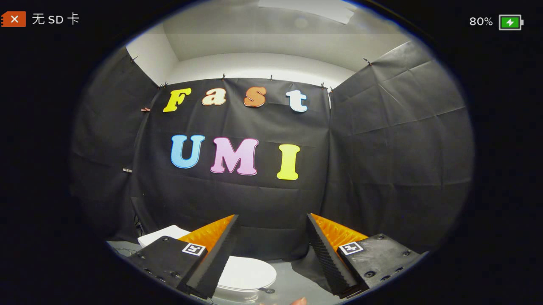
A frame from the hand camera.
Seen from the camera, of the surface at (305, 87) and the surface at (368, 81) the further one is the surface at (305, 87).
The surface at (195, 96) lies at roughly 109.3 centimetres from the camera.
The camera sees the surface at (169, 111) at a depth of 101.8 centimetres.
